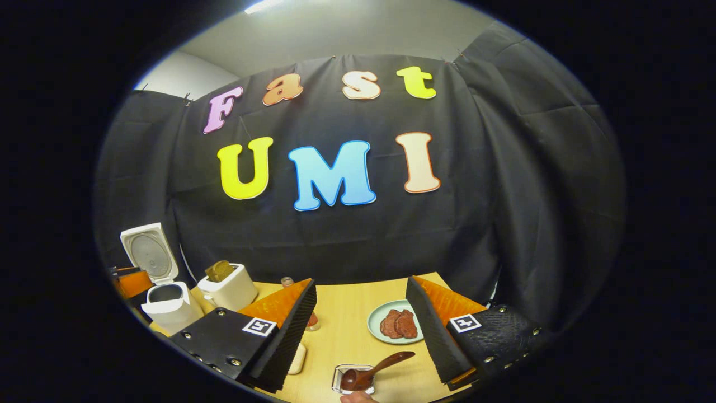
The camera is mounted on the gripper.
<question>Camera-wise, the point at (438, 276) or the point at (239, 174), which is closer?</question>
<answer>the point at (438, 276)</answer>
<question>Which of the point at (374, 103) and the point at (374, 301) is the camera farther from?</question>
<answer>the point at (374, 103)</answer>
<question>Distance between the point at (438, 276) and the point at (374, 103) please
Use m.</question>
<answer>about 0.882 m</answer>
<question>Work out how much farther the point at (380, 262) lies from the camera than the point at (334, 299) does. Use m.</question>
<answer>about 0.182 m</answer>
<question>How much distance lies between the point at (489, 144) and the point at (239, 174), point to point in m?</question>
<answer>about 1.225 m</answer>
